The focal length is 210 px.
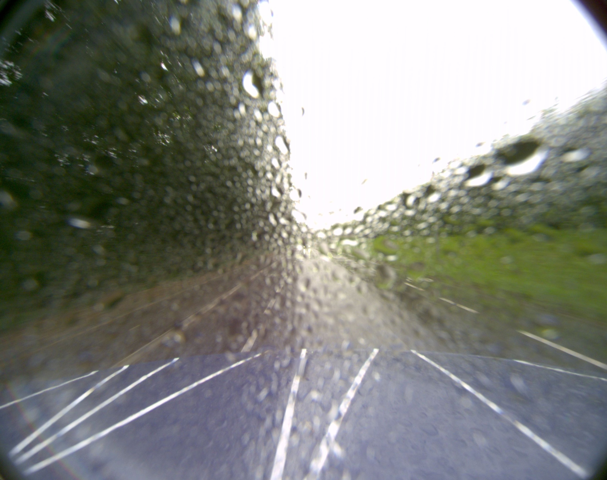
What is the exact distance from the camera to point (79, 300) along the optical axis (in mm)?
4906

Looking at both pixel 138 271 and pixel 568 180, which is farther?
pixel 568 180

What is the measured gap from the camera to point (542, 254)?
5.97m

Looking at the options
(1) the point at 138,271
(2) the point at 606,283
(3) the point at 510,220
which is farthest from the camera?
(3) the point at 510,220

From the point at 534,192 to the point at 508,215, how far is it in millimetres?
1209

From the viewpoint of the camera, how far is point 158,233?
7087 millimetres

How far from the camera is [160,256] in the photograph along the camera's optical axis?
7.36 metres

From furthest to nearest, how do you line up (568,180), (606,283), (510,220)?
1. (510,220)
2. (568,180)
3. (606,283)

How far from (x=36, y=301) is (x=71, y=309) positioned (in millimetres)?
781

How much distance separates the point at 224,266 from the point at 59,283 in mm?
7783

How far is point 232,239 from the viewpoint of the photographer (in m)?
12.4

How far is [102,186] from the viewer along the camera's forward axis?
4407 millimetres

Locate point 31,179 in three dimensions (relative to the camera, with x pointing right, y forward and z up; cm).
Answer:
(-428, 333, 98)

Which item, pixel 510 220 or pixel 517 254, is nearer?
pixel 517 254

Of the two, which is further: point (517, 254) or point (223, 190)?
point (223, 190)

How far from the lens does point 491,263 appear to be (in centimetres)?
709

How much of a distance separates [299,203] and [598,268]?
20490 millimetres

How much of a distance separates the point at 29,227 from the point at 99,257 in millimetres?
1392

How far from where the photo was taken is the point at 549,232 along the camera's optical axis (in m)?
7.26

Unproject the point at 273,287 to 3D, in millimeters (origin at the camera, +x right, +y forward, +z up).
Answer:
(-1170, 8004, -1677)

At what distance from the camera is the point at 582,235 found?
619 centimetres

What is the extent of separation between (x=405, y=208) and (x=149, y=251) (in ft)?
52.7

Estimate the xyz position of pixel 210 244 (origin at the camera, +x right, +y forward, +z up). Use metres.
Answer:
(-4.80, 10.82, -0.12)
